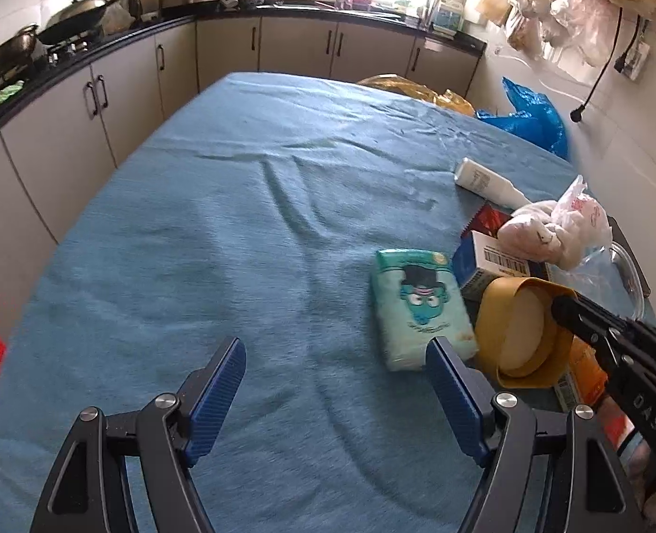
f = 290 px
depth from camera for the barcode @ x=500, y=261
Roughly is fine. Spell it out.
seven inches
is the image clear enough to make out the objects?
Yes, it's evenly lit and reasonably sharp, though a bit soft in the background.
If I drew a straight line from the knotted white plastic bag @ x=557, y=227 to the barcode @ x=500, y=261, how long would it be? Roughly is fine. Spell it out.
two inches
What's the camera's distance to the white bottle @ x=481, y=182? Roughly is fine. Spell it out.
ten inches
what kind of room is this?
a kitchen
Judging from the image, how far is the white bottle @ x=481, y=182 from the mint-green tissue pack @ x=419, y=308? Roughly is fine. Spell it out.
seven inches
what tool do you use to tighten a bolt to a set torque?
a torque wrench
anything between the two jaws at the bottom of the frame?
no, they're open and empty
